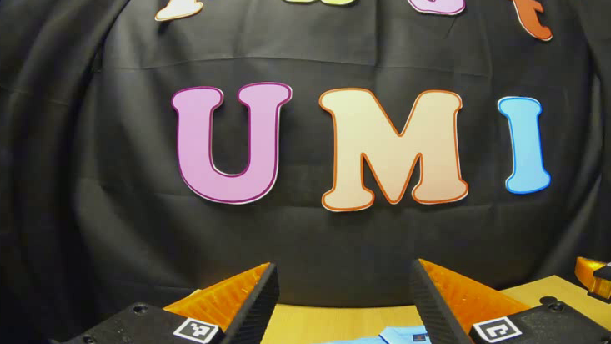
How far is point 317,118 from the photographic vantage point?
564 millimetres

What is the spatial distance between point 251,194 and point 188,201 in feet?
0.558

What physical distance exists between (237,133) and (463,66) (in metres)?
0.588

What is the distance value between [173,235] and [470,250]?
74.4 centimetres

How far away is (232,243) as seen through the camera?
601 mm

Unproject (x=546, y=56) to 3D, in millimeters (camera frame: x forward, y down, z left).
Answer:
(475, -385, -711)

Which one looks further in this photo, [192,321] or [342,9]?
[342,9]

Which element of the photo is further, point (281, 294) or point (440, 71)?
point (281, 294)

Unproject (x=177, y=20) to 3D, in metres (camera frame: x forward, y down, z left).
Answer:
(0.635, -0.512, 0.429)

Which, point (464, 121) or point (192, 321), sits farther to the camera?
point (464, 121)

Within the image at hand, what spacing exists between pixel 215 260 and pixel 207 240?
0.060 meters

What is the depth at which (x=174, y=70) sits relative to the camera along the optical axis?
616 mm

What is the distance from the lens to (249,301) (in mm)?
106

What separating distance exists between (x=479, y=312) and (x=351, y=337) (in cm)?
52.1

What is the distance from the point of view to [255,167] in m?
0.576

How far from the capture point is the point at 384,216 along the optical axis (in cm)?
54.9

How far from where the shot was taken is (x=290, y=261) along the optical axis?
588 millimetres

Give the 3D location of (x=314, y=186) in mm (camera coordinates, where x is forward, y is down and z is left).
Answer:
(567, 36, -19)

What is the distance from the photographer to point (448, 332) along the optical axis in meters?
0.071

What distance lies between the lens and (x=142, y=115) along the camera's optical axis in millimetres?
614

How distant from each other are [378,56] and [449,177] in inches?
14.52
